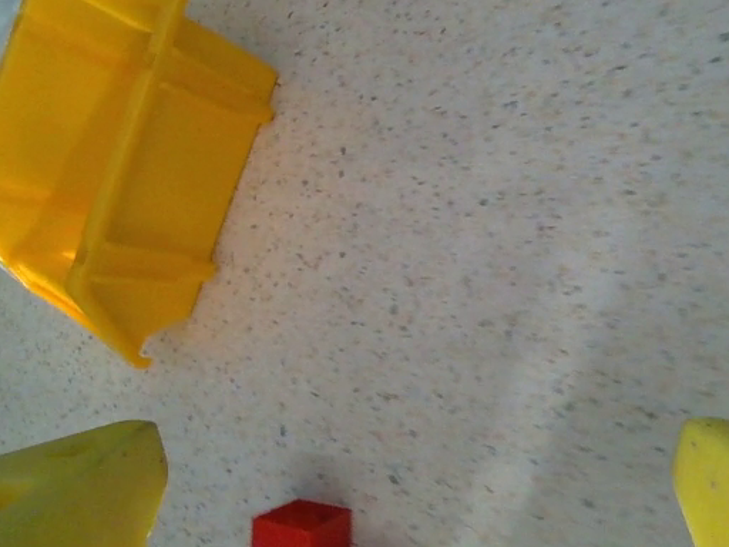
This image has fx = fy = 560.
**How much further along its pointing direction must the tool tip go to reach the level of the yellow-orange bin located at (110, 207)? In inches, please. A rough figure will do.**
6 in

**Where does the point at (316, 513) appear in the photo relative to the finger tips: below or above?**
Below

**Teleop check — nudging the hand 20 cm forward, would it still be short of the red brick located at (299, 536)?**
No

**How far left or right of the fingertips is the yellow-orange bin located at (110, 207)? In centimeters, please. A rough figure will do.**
Left by 13 cm

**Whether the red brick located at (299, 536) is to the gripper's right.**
No

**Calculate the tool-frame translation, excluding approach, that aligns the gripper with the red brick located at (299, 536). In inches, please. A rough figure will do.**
Left by 2 in, then down by 5 in

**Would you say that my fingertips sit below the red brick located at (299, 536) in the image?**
No

